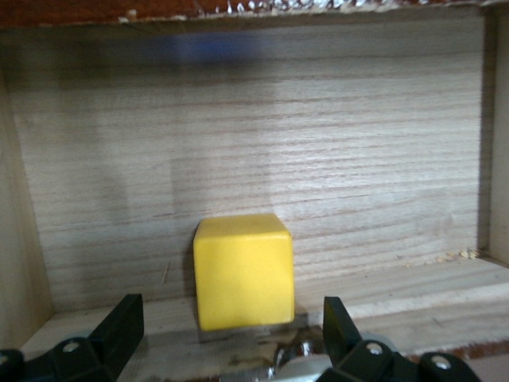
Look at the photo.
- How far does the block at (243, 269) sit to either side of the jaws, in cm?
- 0.5 centimeters to the right
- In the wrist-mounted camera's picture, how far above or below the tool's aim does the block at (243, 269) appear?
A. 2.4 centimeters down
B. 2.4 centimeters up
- B
